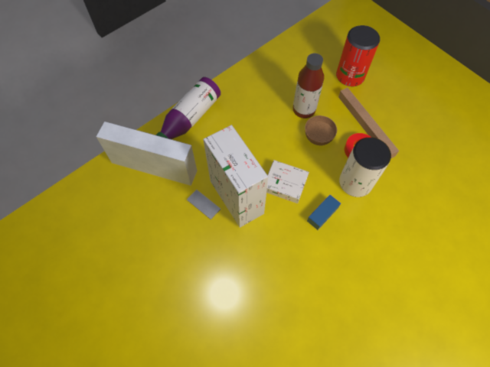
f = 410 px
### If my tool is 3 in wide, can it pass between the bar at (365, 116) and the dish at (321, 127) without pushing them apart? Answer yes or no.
No.

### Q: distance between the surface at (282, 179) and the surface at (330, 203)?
Approximately 4 in.

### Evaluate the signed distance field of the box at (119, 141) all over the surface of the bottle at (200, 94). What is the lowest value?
Approximately 1 in.

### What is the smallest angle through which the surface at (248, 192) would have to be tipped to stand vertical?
Approximately 1 degree.

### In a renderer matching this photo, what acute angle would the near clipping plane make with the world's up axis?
Approximately 64 degrees.

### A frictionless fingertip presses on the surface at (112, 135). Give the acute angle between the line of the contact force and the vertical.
Approximately 0 degrees.

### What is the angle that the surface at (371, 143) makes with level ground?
Approximately 0 degrees.

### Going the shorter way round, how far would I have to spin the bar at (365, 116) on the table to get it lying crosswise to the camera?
Approximately 62 degrees.

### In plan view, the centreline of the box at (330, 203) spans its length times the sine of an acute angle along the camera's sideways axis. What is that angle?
Approximately 44 degrees.

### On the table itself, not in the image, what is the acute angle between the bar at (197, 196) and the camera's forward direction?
Approximately 50 degrees.

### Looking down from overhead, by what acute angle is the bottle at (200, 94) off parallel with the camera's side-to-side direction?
Approximately 55 degrees.

